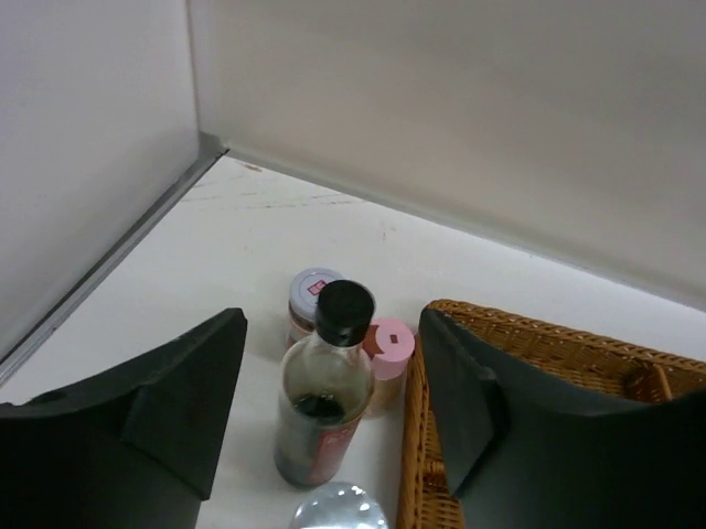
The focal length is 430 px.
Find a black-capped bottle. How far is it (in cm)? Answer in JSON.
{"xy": [327, 374], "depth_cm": 26.7}
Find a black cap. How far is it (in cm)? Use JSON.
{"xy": [346, 303], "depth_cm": 22.4}
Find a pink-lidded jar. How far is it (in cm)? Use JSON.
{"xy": [388, 344], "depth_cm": 38.2}
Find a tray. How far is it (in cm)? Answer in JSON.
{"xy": [603, 364], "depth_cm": 49.9}
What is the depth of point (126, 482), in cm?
7.2
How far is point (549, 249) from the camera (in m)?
0.671
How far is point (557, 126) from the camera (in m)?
0.548
